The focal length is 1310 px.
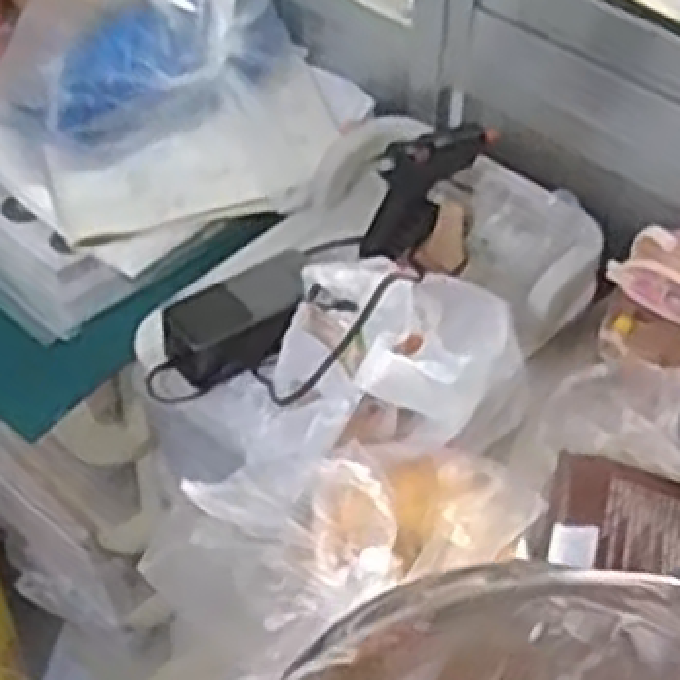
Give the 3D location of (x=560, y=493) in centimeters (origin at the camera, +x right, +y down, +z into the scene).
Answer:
(13.9, 9.7, 82.8)

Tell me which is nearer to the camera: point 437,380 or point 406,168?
point 437,380

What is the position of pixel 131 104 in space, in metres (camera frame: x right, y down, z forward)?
(-0.178, -0.199, 1.141)

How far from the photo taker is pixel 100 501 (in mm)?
1238

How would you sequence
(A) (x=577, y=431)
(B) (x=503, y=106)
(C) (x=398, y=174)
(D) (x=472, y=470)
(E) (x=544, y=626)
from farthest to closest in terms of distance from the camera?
(B) (x=503, y=106), (C) (x=398, y=174), (A) (x=577, y=431), (D) (x=472, y=470), (E) (x=544, y=626)

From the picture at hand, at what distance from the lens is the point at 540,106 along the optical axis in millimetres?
1116

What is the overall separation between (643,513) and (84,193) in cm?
57.1

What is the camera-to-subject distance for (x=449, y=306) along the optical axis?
0.947m

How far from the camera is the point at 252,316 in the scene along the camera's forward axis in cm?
98.7

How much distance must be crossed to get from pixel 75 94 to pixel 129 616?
52.0 cm

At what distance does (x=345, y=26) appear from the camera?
4.024 ft

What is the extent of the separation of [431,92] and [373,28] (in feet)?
0.458

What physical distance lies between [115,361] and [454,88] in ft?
1.186

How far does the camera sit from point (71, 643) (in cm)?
158.5

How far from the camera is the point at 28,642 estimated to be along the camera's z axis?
1.572 metres

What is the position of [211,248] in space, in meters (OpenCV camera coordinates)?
(-0.106, -0.074, 1.089)

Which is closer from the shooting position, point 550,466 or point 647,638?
point 647,638

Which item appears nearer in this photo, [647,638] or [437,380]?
[647,638]

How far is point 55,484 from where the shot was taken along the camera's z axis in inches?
49.43

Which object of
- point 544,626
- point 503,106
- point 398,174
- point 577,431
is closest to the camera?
point 544,626

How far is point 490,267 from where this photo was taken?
3.370 feet

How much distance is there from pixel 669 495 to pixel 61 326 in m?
0.498

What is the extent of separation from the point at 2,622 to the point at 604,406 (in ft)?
2.621
